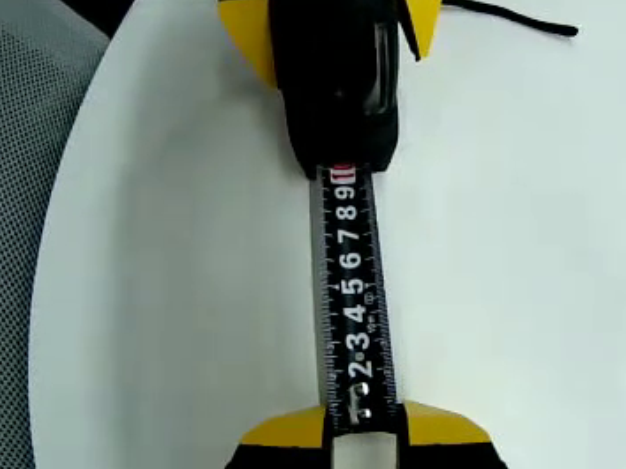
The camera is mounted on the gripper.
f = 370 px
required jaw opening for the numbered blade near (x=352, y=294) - 2.2 centimetres
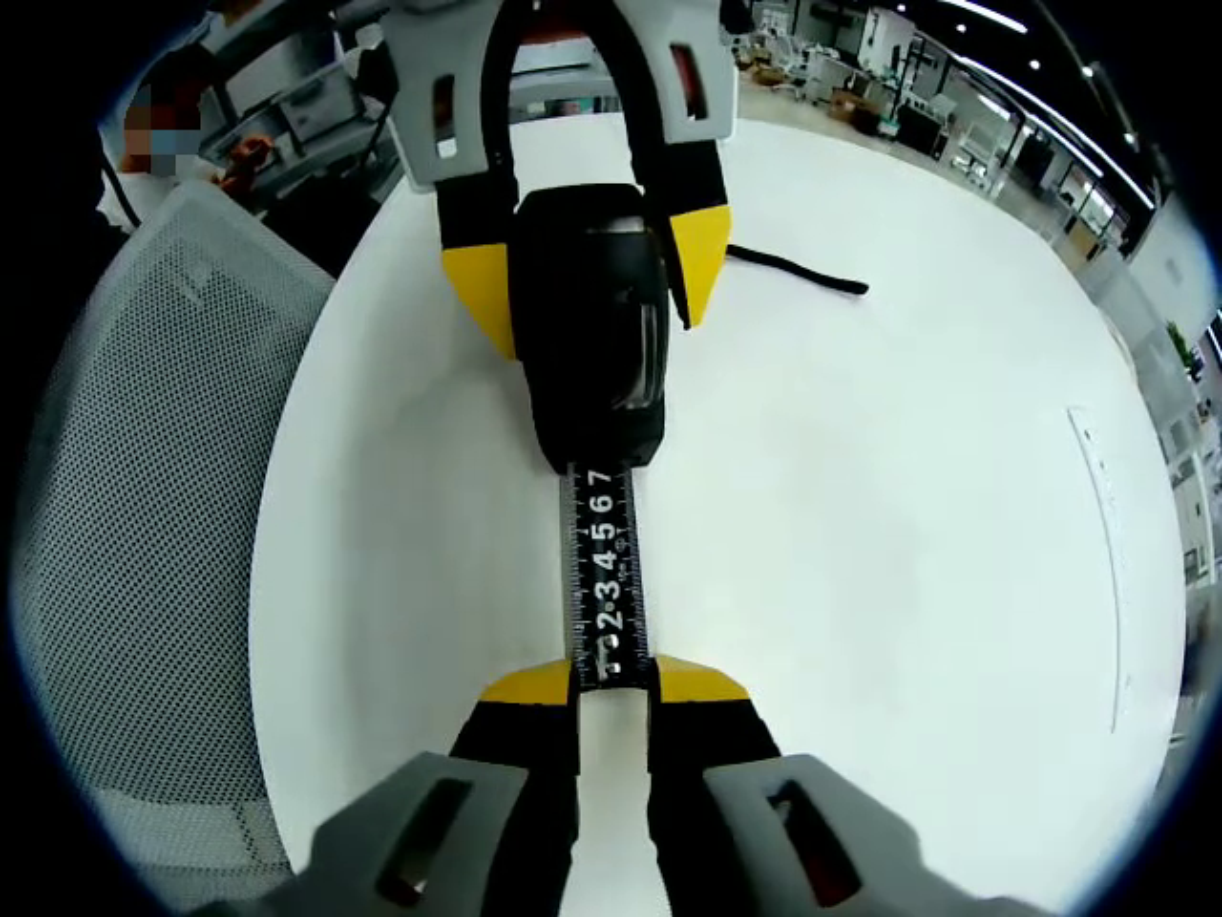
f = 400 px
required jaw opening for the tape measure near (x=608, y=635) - 2.3 centimetres
